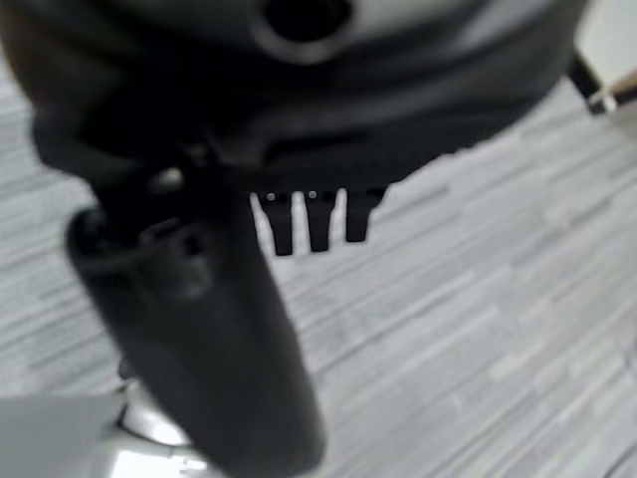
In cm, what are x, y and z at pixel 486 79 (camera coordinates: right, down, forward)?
(2.7, -2.7, 4.8)

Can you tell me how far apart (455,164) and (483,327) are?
392 mm

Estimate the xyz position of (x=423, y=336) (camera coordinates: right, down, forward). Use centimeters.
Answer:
(22.7, 18.5, 64.2)

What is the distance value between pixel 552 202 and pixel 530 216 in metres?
0.089

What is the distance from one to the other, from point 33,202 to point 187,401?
659mm

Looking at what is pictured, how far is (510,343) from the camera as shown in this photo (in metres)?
0.684

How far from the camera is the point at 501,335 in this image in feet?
2.243

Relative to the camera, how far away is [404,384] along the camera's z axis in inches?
24.04

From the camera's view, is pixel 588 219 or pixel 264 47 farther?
pixel 588 219

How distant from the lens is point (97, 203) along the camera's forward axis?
0.060 metres

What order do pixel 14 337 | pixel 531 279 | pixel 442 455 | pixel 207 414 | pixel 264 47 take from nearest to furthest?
pixel 264 47
pixel 207 414
pixel 14 337
pixel 442 455
pixel 531 279

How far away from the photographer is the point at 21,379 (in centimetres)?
46.8

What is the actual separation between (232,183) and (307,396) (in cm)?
6.0

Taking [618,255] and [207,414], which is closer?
[207,414]

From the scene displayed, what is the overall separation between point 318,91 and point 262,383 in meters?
0.062

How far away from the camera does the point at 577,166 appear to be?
0.830 meters

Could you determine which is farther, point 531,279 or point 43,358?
point 531,279

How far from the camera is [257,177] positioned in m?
0.066

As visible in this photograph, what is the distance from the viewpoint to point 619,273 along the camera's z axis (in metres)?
0.794

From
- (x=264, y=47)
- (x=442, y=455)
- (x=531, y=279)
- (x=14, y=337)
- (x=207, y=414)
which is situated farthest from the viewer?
(x=531, y=279)

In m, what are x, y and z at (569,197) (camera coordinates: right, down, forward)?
(0.678, -0.139, 0.806)

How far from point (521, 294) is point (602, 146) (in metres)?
0.548

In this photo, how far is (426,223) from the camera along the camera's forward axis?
70.0 cm
